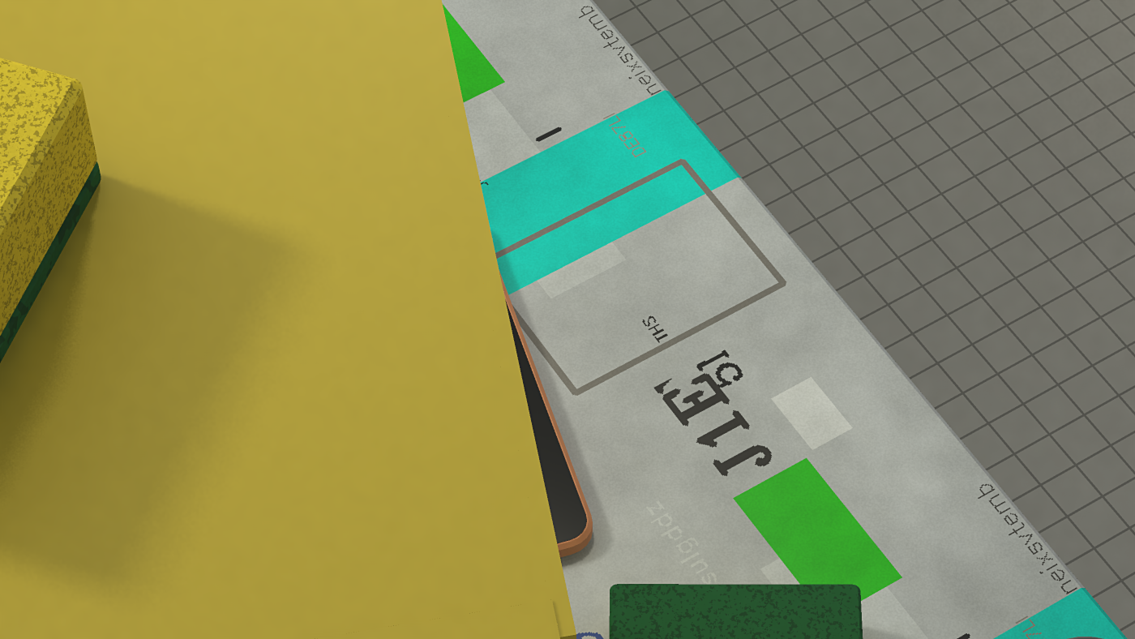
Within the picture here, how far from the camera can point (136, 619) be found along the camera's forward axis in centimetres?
68.7

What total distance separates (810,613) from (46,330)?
0.467 m

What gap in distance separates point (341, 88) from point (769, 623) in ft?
1.381

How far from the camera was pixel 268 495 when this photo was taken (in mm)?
704

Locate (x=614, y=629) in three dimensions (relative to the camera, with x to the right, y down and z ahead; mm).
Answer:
(16, 106, 1138)

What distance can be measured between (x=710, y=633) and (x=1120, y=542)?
1.078 m

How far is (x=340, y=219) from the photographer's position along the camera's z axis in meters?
0.746

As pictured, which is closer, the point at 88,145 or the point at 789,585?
the point at 88,145

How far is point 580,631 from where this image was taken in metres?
1.169

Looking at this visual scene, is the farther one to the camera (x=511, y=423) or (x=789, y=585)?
(x=789, y=585)

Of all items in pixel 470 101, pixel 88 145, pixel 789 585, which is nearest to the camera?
pixel 88 145

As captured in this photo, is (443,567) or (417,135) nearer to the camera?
(443,567)

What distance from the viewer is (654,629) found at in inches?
44.81

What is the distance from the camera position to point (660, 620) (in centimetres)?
114.0

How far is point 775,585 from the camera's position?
45.18 inches

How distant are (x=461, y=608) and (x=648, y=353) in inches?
21.85

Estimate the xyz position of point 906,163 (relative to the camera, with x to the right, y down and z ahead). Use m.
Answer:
(0.239, -0.110, 2.352)

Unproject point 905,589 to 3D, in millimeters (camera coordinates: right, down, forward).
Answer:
(119, 95, 1177)

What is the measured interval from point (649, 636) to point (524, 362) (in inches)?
5.35

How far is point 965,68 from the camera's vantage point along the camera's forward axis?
7.878 ft

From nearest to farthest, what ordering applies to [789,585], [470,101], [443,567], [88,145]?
[443,567]
[88,145]
[789,585]
[470,101]

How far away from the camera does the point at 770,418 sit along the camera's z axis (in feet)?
4.003

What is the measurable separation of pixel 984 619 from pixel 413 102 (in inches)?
18.51
